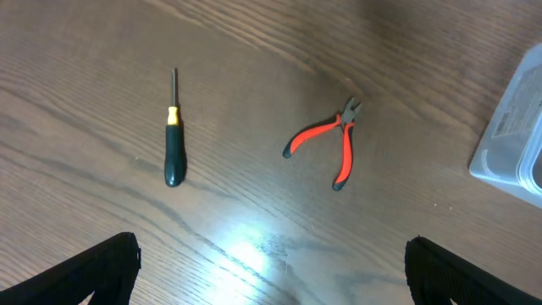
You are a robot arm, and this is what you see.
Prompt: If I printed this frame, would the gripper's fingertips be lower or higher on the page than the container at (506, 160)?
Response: In the frame, the gripper's fingertips appear lower than the container at (506, 160).

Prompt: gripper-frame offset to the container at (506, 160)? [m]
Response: Measured from the fingertips in the gripper's frame, the container at (506, 160) lies 0.21 meters to the right, 0.04 meters down and 0.15 meters forward.

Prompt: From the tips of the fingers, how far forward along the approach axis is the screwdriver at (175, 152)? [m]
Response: It's 0.23 meters.

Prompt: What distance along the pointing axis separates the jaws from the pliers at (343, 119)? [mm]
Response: Close to 243 millimeters.

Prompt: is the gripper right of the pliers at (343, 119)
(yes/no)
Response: no

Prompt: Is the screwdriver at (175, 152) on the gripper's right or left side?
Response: Left, as far as I can tell.

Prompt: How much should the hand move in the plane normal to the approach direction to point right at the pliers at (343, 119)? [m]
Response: To center the pliers at (343, 119) on the tool axis, the gripper moves 0.08 meters to the right and 0.04 meters down.

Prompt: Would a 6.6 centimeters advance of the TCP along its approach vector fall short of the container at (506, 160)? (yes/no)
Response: yes

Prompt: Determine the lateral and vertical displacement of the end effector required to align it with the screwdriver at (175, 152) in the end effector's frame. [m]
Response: The gripper should go 0.12 meters to the left and 0.08 meters down.

